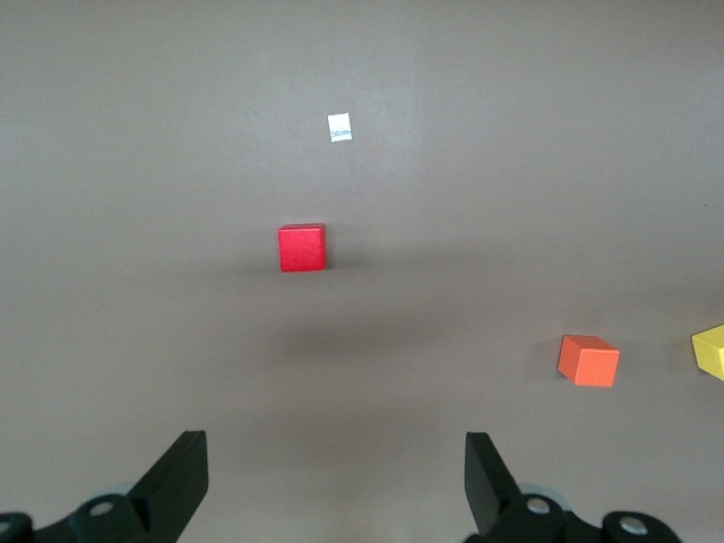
Operator: For a two-finger grasp, how wide is the red block at x=302, y=242? No need to be exact. Spell it out.
Robot: five centimetres
Operator: If I'm looking through this camera, how far away is the orange cube at x=589, y=361? No need to be exact. Spell it out.
Robot: fifty-four centimetres
Operator: Is the red block at x=302, y=242 farther from the camera than the yellow cube at x=707, y=342, or is it the other way around?
Robot: the yellow cube
